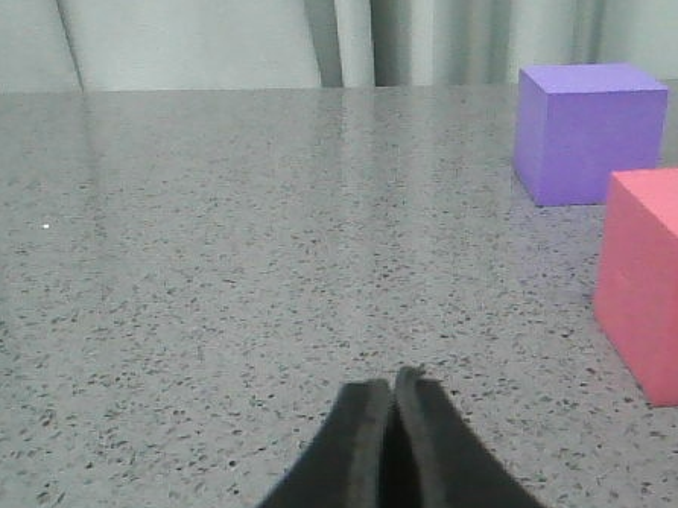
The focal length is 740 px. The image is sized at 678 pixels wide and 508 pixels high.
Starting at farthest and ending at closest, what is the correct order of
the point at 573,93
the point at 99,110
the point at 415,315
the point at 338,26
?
the point at 338,26
the point at 99,110
the point at 573,93
the point at 415,315

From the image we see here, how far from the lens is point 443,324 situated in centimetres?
28.4

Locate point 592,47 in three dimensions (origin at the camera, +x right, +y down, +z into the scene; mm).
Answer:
(226, -184, 655)

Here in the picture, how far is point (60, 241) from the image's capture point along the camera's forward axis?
1.206 feet

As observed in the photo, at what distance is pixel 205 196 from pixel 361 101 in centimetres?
21.5

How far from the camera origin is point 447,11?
62.1cm

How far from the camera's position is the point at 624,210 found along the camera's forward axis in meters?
0.251

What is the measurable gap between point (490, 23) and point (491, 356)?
45.4cm

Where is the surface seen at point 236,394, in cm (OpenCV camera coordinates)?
(-3.4, 4.7, 25.1)

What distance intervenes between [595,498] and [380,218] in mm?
204

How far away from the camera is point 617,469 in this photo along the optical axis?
0.687ft

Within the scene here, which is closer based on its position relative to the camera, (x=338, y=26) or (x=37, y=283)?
(x=37, y=283)

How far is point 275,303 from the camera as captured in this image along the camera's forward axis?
0.304 meters

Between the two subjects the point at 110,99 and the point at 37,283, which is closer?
the point at 37,283

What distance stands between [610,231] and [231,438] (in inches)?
5.86

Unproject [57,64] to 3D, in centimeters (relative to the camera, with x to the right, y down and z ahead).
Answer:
(-22.7, -15.3, 62.5)

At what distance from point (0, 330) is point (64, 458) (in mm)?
89

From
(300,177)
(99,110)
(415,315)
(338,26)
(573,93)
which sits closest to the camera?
(415,315)

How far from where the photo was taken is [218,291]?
12.41 inches

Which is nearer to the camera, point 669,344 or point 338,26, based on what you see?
point 669,344

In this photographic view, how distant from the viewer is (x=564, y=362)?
0.843 ft

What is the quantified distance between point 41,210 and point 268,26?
281 mm

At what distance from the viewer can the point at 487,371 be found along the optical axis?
0.836 ft
